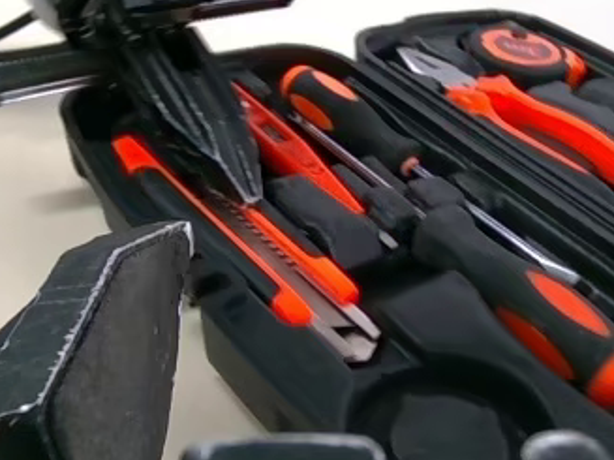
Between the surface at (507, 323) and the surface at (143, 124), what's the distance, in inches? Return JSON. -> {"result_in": 6.0}
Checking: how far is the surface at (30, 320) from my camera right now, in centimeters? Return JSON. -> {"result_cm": 7.1}
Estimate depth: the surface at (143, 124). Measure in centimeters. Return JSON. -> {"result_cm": 28.6}
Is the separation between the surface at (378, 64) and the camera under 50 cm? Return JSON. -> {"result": true}
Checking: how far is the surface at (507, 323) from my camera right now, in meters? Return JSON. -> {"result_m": 0.232}
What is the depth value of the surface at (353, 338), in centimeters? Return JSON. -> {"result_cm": 22.6}
